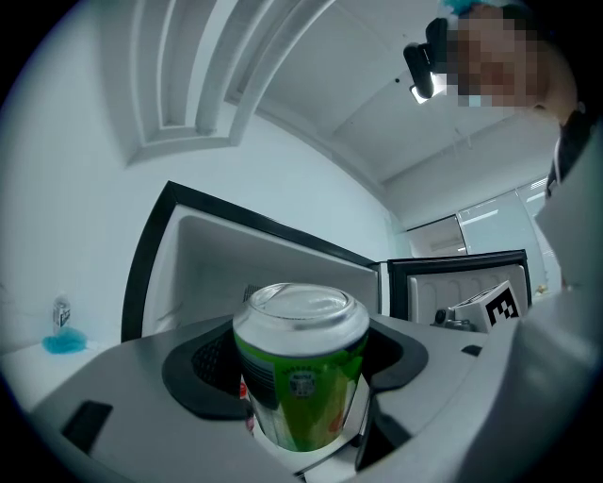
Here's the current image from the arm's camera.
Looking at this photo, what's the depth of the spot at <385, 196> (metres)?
2.407 metres
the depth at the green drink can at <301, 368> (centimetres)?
6.0 centimetres
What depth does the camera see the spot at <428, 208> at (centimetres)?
191.7 centimetres
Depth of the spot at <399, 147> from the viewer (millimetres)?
1822 millimetres
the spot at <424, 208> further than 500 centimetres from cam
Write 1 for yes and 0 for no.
0
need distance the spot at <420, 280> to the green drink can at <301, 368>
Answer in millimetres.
304 millimetres
